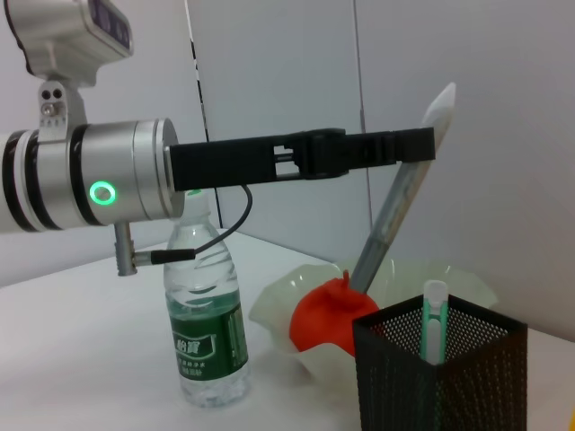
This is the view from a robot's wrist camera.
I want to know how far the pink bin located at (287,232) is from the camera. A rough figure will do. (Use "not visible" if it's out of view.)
not visible
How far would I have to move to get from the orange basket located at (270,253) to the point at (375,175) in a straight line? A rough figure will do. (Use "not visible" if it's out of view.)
not visible
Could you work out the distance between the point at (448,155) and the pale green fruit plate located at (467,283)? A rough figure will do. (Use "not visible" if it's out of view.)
13 cm
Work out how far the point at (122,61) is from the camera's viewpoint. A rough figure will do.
87 cm
